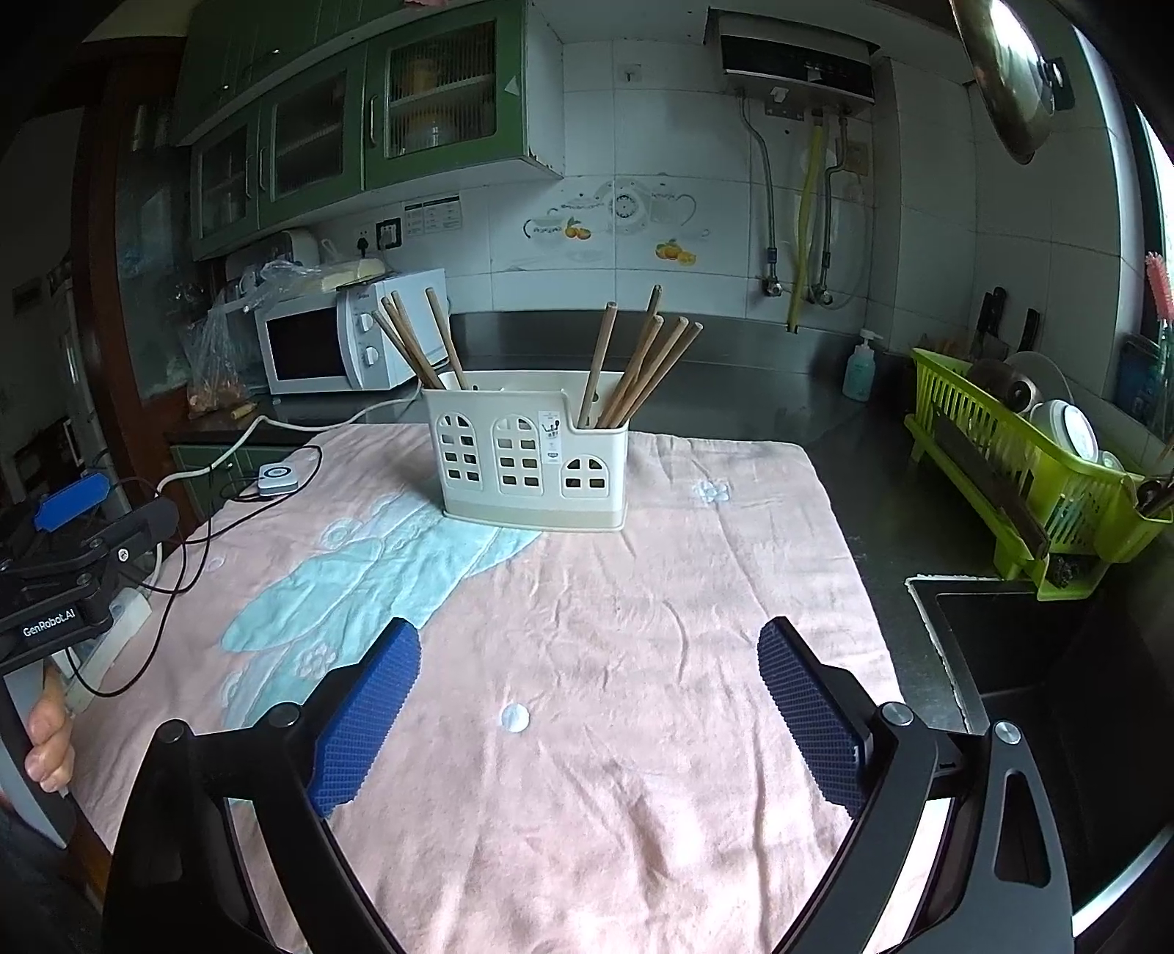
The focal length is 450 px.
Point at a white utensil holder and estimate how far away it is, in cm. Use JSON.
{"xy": [515, 461], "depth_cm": 41.9}
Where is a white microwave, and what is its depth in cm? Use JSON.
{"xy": [323, 339], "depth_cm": 86.3}
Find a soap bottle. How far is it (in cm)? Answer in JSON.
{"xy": [862, 365], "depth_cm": 84.3}
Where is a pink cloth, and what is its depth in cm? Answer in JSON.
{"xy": [654, 813], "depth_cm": 21.0}
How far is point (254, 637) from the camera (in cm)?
31.0
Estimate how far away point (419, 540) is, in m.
0.436
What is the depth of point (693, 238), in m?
0.949
